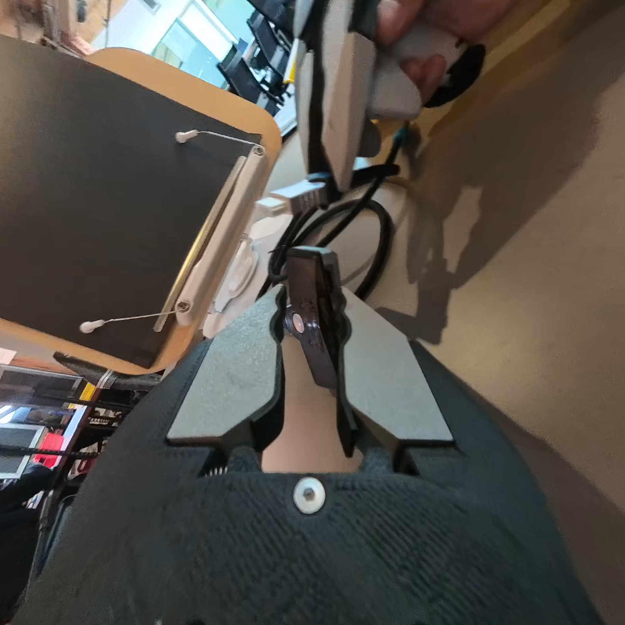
The surface at 350,286 and the surface at 85,32 differ in depth, and the closer of them is the surface at 350,286.
Measured from the camera, the surface at 446,277 is one hundred sixty-six millimetres away.
Of the pair the surface at 219,94 and the surface at 403,331, the one farther out is the surface at 219,94.
